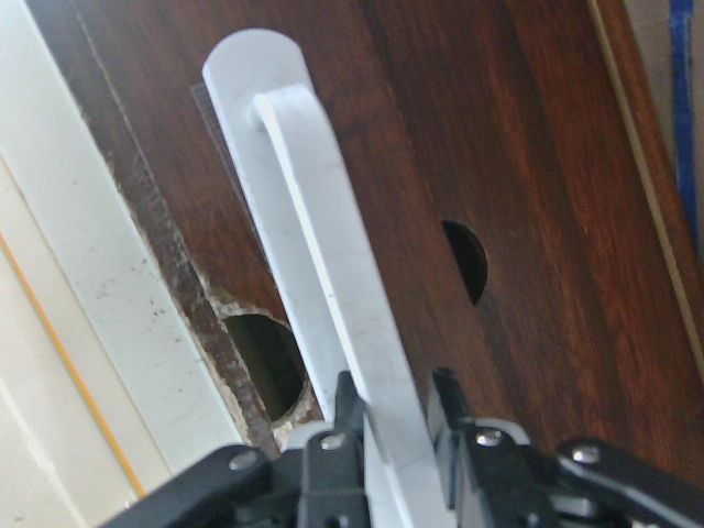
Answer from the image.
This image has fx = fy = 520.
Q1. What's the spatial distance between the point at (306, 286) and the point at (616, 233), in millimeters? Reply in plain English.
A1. The Euclidean distance from the point at (306, 286) to the point at (616, 233) measures 141mm.

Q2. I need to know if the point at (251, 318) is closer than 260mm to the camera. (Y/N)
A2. Y

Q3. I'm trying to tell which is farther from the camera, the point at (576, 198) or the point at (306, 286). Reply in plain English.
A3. Of the point at (576, 198) and the point at (306, 286), the one farther from the camera is the point at (576, 198).

